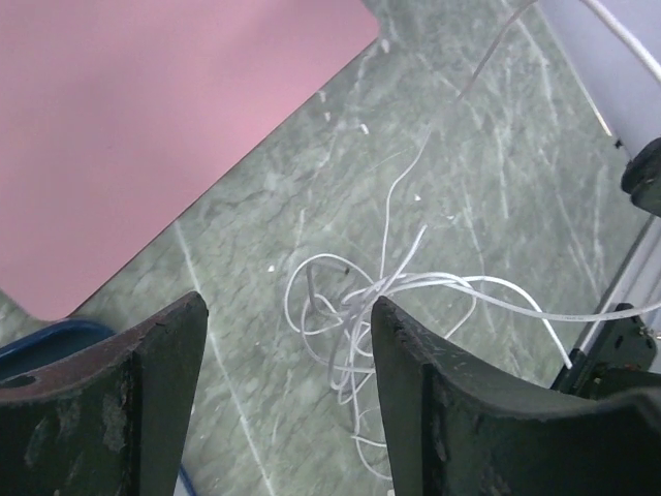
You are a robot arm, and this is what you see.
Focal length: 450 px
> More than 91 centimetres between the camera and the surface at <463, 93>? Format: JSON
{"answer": false}
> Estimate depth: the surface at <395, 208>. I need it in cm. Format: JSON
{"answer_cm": 34.0}
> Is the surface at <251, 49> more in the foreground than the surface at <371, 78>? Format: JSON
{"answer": true}
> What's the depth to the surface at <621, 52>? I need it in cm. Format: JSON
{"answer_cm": 48.7}
